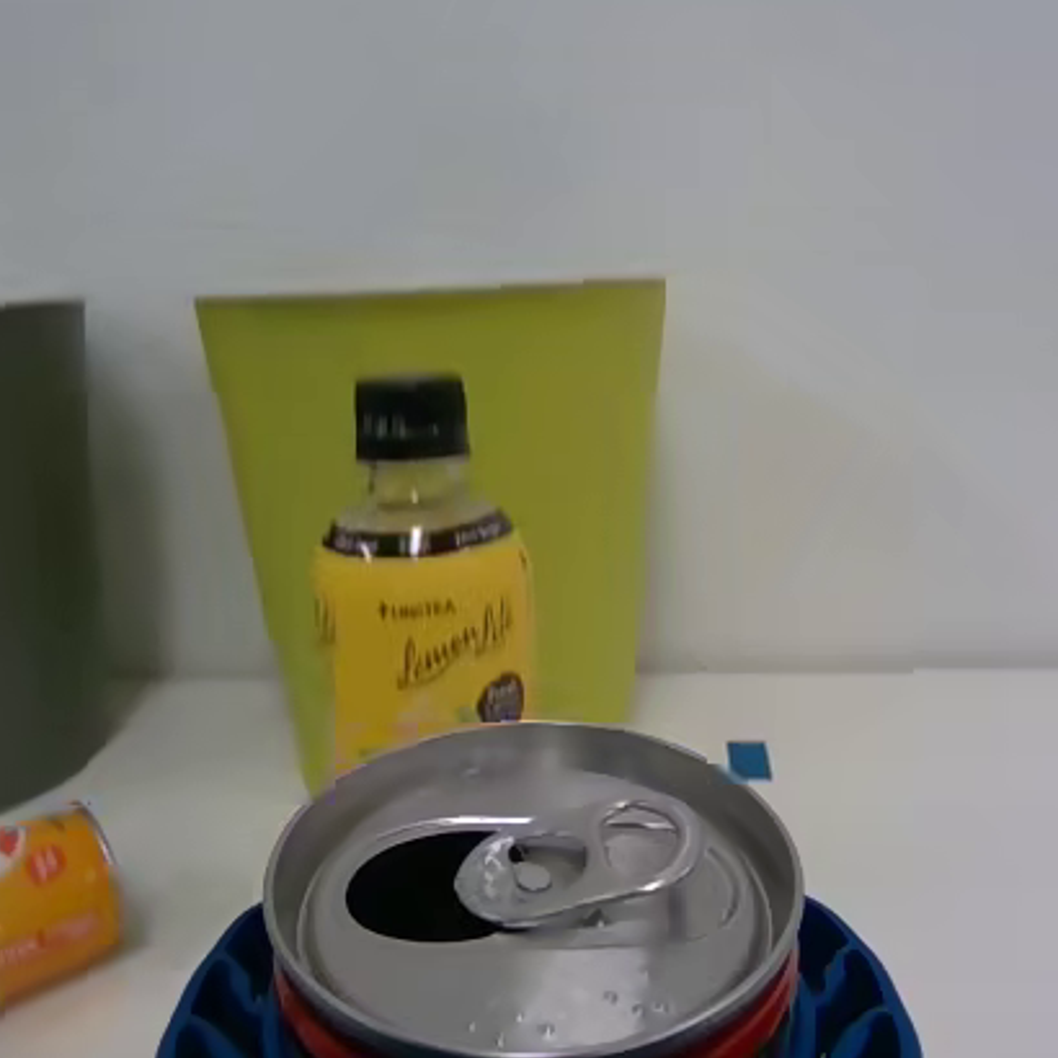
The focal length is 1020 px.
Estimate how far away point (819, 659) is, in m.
0.586
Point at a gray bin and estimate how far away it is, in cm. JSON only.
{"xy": [11, 594], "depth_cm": 44.7}
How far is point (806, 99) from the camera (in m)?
0.485
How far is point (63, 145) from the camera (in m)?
0.508
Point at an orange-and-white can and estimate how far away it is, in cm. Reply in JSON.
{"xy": [1, 914], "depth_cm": 32.7}
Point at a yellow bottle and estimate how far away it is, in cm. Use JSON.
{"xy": [419, 605], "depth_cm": 26.5}
